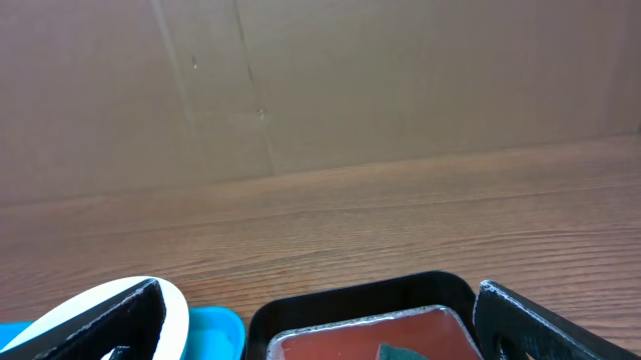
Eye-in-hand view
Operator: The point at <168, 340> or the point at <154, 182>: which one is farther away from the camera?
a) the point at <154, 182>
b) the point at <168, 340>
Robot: a
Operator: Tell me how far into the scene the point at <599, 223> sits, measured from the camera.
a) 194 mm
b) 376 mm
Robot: b
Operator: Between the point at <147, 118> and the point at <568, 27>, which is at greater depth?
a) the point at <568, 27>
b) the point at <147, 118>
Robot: b
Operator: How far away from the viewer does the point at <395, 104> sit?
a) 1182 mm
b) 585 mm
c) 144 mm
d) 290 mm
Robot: b
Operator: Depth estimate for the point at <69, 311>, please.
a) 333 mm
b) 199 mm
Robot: a
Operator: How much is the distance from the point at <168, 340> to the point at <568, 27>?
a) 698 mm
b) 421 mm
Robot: a
